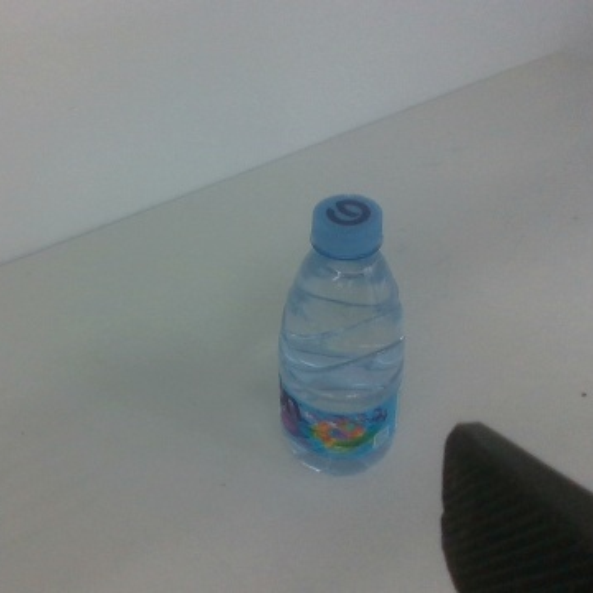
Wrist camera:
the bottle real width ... 59 mm
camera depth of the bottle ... 342 mm
